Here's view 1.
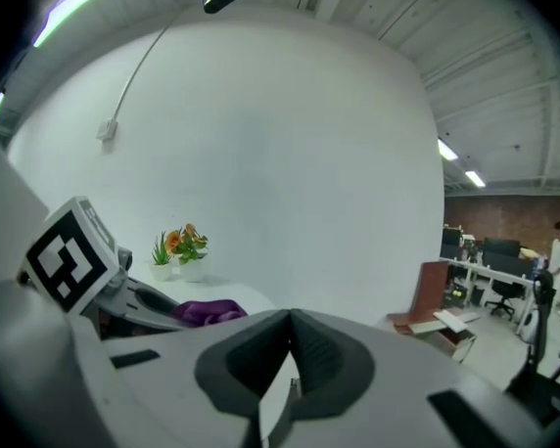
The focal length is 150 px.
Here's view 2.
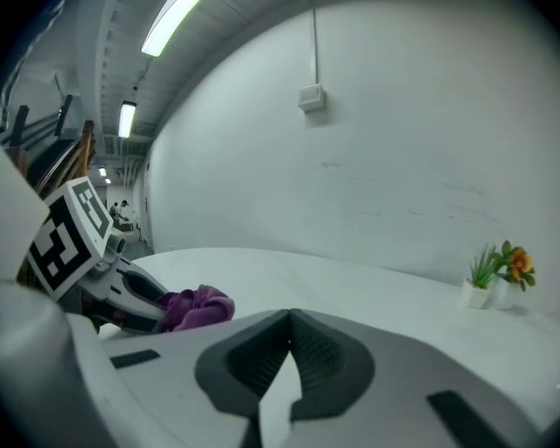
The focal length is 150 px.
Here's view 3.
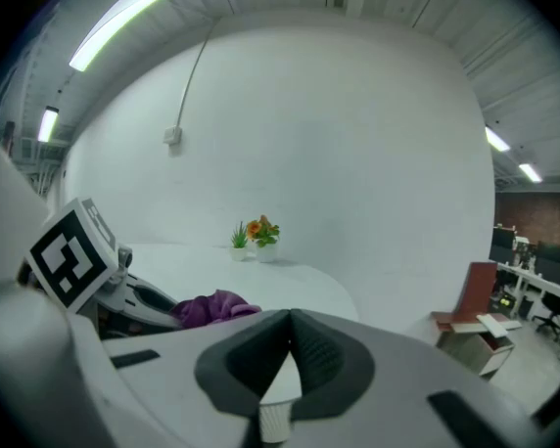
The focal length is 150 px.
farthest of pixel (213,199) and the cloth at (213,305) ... pixel (213,199)
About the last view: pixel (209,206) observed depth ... 67 cm
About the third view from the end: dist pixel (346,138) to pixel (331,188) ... 25 cm
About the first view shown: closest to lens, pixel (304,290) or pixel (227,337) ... pixel (227,337)
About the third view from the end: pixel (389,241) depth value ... 62 cm
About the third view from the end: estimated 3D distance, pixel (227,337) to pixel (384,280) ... 83 cm
